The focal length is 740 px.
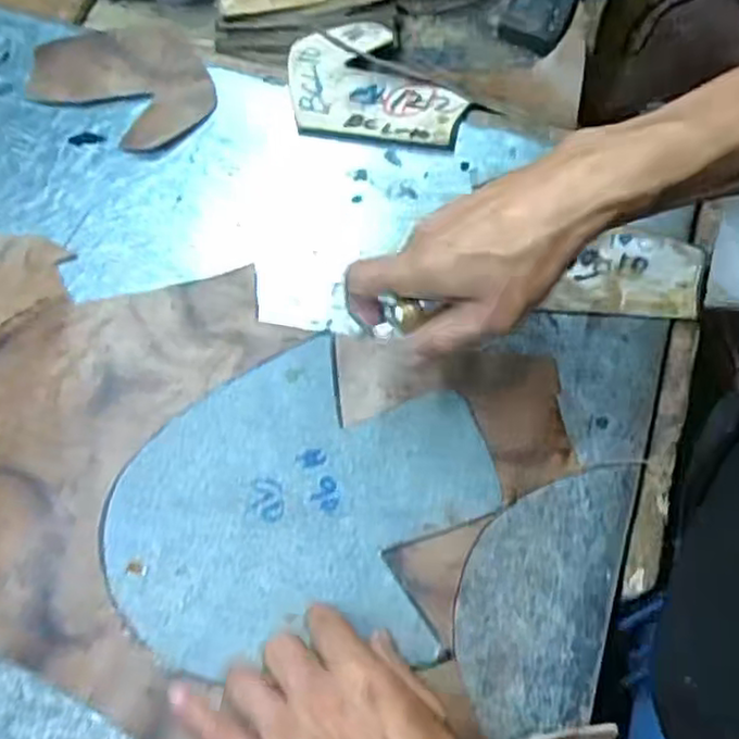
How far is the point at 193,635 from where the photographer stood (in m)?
0.406

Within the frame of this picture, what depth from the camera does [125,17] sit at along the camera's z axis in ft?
2.105

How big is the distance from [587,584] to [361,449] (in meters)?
0.152

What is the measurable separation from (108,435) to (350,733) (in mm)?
238

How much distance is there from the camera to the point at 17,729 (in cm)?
39.4

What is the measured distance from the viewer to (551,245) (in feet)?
1.145

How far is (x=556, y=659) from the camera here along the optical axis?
40.4cm

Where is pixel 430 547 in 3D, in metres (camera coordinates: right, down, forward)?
(0.036, 0.104, 0.430)

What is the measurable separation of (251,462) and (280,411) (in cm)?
3.6

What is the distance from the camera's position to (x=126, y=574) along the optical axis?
1.383ft

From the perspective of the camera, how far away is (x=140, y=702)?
1.288 ft

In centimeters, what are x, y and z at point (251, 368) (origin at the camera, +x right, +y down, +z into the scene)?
(-7.5, 0.0, 47.0)

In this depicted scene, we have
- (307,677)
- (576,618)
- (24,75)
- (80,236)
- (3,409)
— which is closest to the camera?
(307,677)

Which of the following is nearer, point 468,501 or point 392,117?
point 468,501

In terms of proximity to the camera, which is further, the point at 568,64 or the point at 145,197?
the point at 568,64

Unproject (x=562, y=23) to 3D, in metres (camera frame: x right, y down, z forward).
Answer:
(0.164, -0.294, 0.625)

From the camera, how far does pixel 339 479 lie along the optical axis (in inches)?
17.42

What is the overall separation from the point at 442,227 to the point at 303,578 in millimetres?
211

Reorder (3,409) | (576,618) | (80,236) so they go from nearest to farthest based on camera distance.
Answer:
(576,618) → (3,409) → (80,236)

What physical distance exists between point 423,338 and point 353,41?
12.87 inches

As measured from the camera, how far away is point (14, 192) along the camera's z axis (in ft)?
1.765

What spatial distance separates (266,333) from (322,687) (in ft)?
0.757
